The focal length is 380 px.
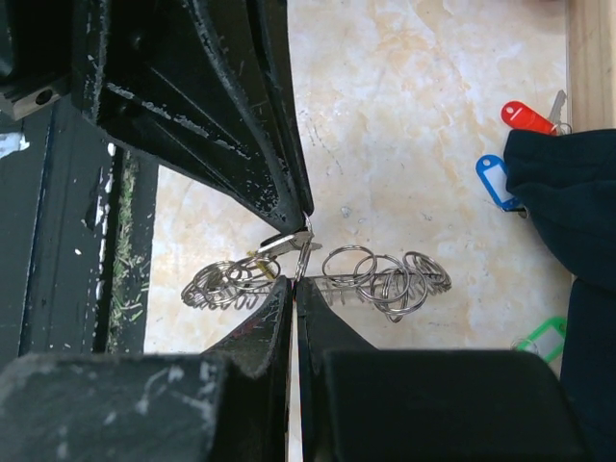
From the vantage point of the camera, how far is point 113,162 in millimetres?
335

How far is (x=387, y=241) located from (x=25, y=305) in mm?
308

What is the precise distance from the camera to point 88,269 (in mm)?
319

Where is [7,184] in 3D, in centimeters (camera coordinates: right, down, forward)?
(-26.7, -4.4, 33.2)

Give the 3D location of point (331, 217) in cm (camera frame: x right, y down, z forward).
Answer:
(2.0, -1.4, 31.4)

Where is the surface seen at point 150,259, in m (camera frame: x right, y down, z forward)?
(-0.139, 0.022, 0.333)

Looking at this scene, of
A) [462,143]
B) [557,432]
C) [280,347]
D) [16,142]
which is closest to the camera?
[557,432]

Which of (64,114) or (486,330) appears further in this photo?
(64,114)

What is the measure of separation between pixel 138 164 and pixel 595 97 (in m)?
0.381

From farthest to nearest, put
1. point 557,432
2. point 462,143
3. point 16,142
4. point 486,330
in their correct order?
point 16,142, point 462,143, point 486,330, point 557,432

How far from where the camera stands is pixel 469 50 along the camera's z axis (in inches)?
12.96

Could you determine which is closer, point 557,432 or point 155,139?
point 557,432

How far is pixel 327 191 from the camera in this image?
31.7 centimetres

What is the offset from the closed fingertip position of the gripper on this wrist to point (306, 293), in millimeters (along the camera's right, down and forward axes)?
(3, -1, -27)

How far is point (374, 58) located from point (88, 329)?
34.0 centimetres

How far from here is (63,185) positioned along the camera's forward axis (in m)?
0.332

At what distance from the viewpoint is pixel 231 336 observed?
0.289ft

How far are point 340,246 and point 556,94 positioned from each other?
22.6 centimetres

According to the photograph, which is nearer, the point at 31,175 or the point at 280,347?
the point at 280,347

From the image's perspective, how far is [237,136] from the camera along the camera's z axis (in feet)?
0.395

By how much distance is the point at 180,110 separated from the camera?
0.118 metres

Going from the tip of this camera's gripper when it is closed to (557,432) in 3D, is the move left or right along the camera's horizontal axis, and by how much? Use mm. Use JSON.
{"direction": "right", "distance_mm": 24}

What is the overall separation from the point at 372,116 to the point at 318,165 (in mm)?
63

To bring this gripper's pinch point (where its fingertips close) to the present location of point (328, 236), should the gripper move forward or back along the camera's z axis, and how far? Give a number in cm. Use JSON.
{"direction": "forward", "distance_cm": 16.2}

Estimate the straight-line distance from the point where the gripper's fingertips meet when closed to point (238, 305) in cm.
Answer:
16.3

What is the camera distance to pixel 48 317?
313 mm

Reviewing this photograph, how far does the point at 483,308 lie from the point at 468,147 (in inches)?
5.22
